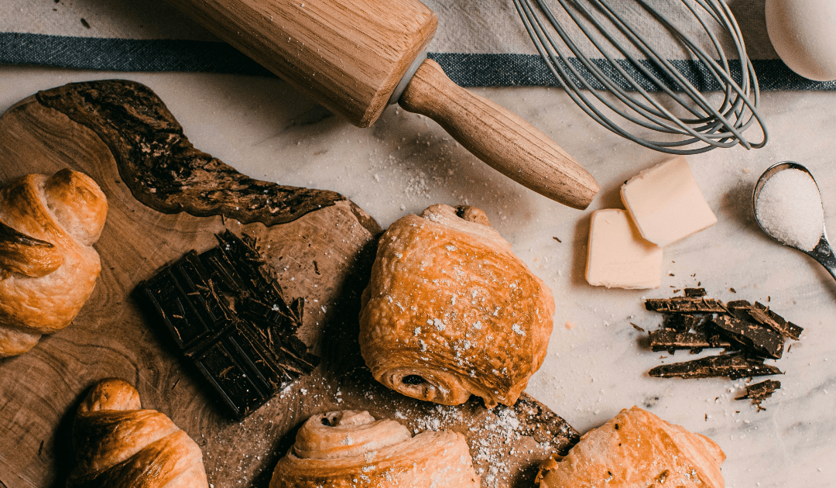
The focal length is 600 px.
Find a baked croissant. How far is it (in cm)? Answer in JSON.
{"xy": [453, 311], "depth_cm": 25.4}
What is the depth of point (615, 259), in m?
0.30
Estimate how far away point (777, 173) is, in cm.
29.9
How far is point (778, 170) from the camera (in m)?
0.30
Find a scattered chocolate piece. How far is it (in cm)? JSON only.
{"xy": [233, 322], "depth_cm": 26.4}
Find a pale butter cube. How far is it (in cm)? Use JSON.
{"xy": [667, 203], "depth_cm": 29.3}
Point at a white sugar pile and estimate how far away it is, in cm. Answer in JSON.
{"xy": [791, 209], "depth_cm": 29.6}
